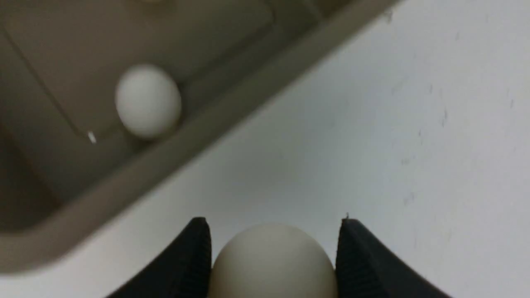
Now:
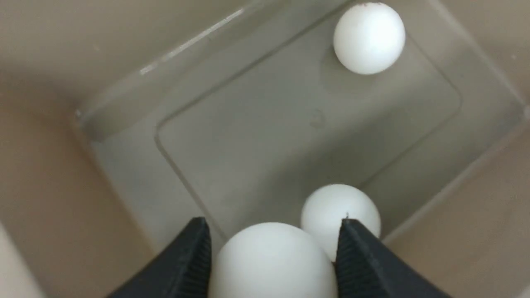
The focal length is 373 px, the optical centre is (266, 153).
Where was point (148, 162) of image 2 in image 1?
out of view
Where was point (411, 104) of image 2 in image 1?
out of view
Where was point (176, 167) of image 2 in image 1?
out of view
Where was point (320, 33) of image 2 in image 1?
out of view
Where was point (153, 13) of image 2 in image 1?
out of view
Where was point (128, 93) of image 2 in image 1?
out of view
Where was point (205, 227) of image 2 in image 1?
on the gripper
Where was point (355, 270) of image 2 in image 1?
on the gripper
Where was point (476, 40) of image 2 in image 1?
out of view
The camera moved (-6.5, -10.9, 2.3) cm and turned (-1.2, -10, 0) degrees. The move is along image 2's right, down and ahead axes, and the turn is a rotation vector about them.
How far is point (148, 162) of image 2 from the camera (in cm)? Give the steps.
Same point in image 1: out of view, so can't triangulate
Estimated depth ≈ 21.2 cm
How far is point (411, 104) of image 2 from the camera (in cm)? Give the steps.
Same point in image 1: out of view, so can't triangulate
Estimated depth ≈ 24.3 cm
